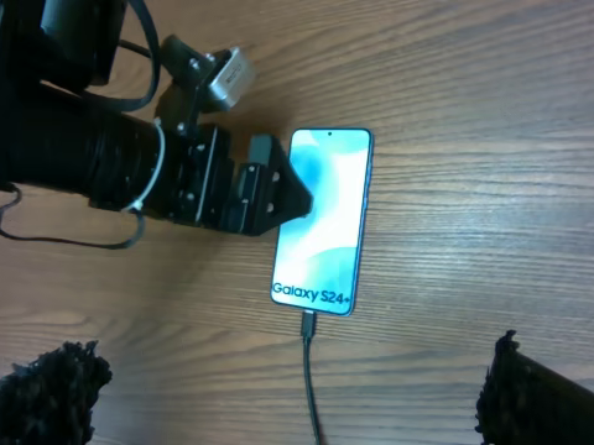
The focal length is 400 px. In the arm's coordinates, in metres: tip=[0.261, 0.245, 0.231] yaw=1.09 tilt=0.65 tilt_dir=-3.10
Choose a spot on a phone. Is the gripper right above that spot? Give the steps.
Phone: pixel (331, 152)
Where the gripper would land: (405, 301)
Error right in the image ≈ -0.059 m
Error up in the image ≈ 0.126 m
Image right, in the arm's axes = (cos(yaw), sin(yaw)) = (cos(1.09), sin(1.09)) = (0.462, 0.887)
Image up, in the arm's axes = (-sin(yaw), cos(yaw)) = (-0.887, 0.462)
Move = error right × image right + error up × image up = -0.059 × (0.462, 0.887) + 0.126 × (-0.887, 0.462) = (-0.139, 0.006) m
New position = tip + move = (0.261, 0.245) + (-0.139, 0.006) = (0.122, 0.251) m
Distance to move = √((-0.139)² + 0.006²) = 0.139 m
Lined up (within 0.02 m)? 0.139 ≥ 0.02, so no
